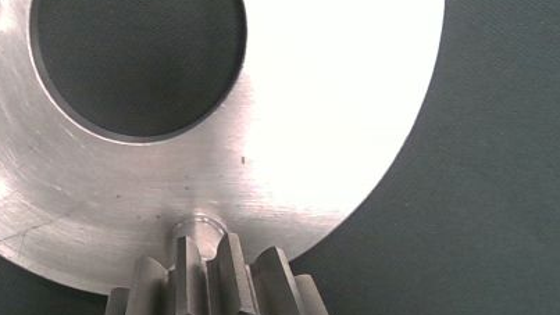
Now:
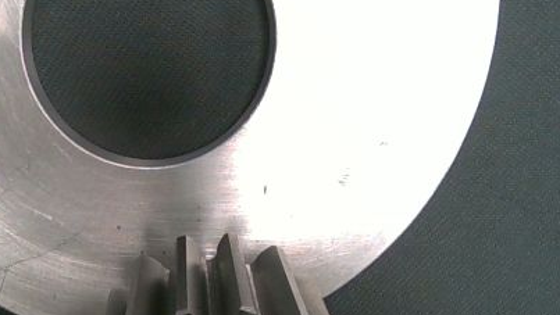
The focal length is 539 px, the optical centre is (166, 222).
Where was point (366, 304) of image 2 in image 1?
[340, 261]
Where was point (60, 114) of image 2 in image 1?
[65, 99]
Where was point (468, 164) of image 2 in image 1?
[428, 133]
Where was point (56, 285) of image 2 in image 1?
[66, 247]
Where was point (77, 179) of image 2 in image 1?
[80, 155]
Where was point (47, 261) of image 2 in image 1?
[58, 226]
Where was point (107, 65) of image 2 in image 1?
[104, 56]
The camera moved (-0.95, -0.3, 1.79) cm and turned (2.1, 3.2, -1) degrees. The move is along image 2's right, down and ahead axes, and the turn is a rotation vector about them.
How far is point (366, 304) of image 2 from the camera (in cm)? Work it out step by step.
Match in image 1: (340, 261)
Lens distortion: small
Corrected for the turn = (340, 261) rotated by (-2.1, -3.2, 1) degrees = (307, 283)
Shift in x = 307 − 366 = -59 px
Pixels from centre = 307 − 166 = 141 px
Depth = (focal length × move right − pixels from centre × move ahead) / shift = (539 × (-0.95) − 141 × 1.79) / (-59) = (-512.05 − 252.39) / (-59) = -764.44 / (-59) = 13.0 cm
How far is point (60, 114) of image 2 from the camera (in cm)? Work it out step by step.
Match in image 1: (65, 99)
Lens distortion: small
Corrected for the turn = (65, 99) rotated by (-2.1, -3.2, 1) degrees = (36, 116)
Shift in x = 36 − 60 = -24 px
Pixels from centre = 36 − 166 = -130 px
Depth = (focal length × move right − pixels from centre × move ahead) / shift = (539 × (-0.95) − (-130) × 1.79) / (-24) = (-512.05 − (-232.7)) / (-24) = -279.35 / (-24) = 11.6 cm
